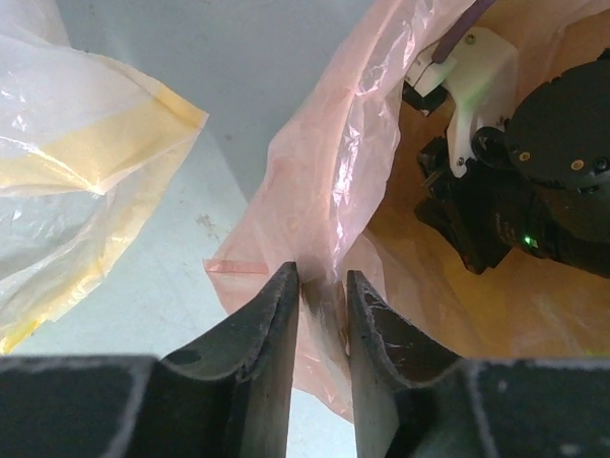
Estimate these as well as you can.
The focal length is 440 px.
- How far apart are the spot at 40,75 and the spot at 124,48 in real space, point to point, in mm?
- ~191 mm
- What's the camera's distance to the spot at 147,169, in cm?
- ~26.2 cm
